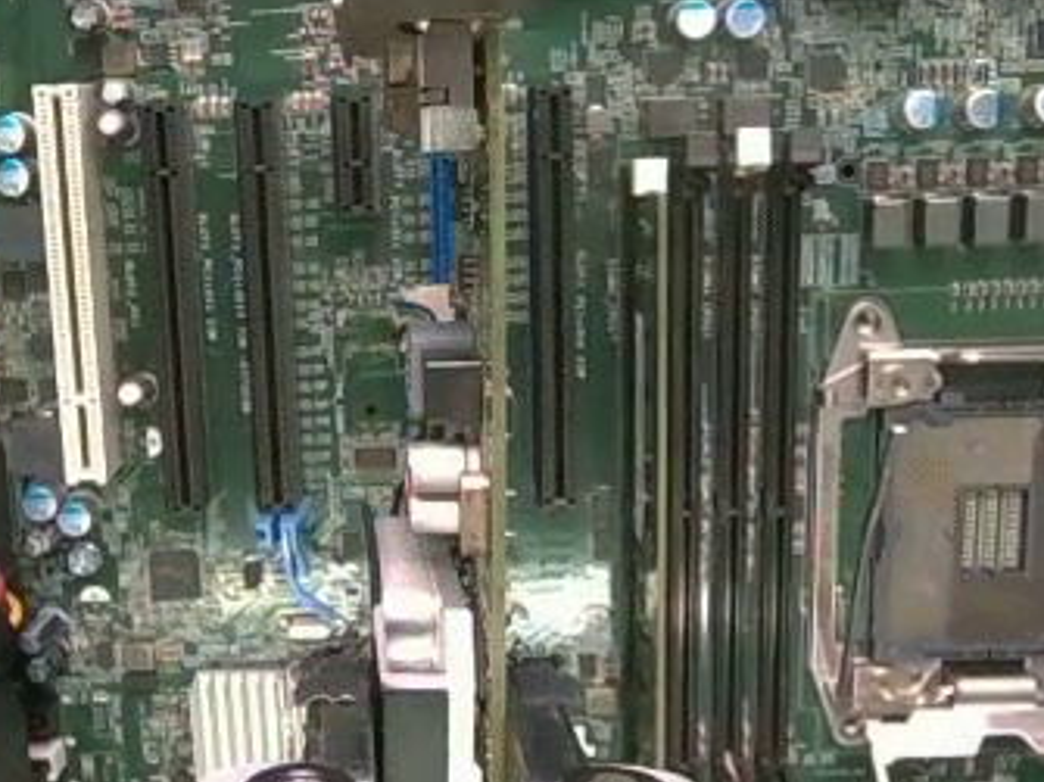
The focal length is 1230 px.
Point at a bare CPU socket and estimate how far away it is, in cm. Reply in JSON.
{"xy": [992, 531], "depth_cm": 26.7}
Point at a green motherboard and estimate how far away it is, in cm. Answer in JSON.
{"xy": [917, 91], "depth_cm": 24.9}
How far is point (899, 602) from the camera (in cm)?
27.1
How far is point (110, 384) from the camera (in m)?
0.27
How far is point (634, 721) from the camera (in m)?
0.28
